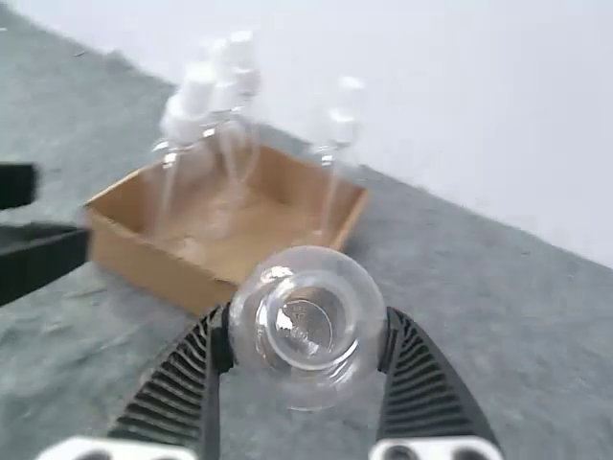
Measured from the camera, point (596,310) is 0.41 m away.
Between point (205,408) and point (25,418), the distance is 0.21 m.
Point (23,432) appears at a camera distance of 0.23 m.
